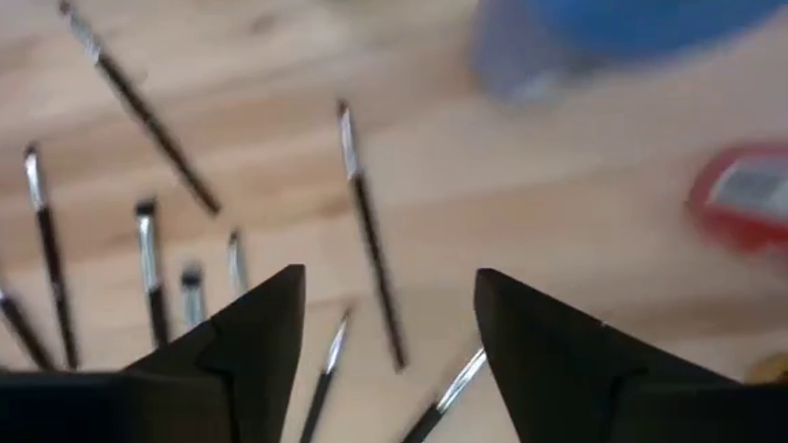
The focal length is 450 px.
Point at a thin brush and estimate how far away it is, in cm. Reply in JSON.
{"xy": [357, 181], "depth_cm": 22.5}
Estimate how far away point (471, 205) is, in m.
0.22
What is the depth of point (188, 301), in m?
0.26
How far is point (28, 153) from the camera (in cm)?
26.3
